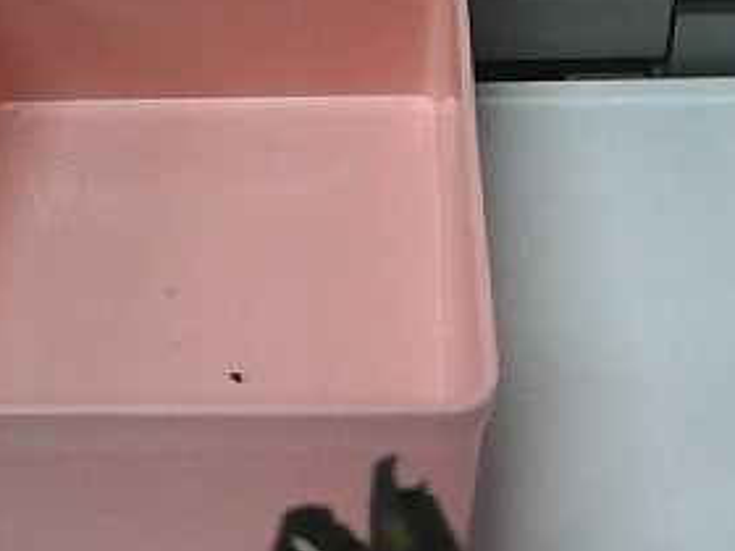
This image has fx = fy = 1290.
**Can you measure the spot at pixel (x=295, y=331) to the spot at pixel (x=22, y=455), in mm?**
They're about 172 mm apart.

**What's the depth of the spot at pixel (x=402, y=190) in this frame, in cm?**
I'd say 57.1 cm.

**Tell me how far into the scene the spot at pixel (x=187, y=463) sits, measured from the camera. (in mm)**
345 mm, roughly.

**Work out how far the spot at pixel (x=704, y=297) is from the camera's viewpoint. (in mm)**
About 517 mm from the camera.

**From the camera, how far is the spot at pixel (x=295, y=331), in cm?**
About 50.2 cm.

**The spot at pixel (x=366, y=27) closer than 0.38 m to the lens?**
no

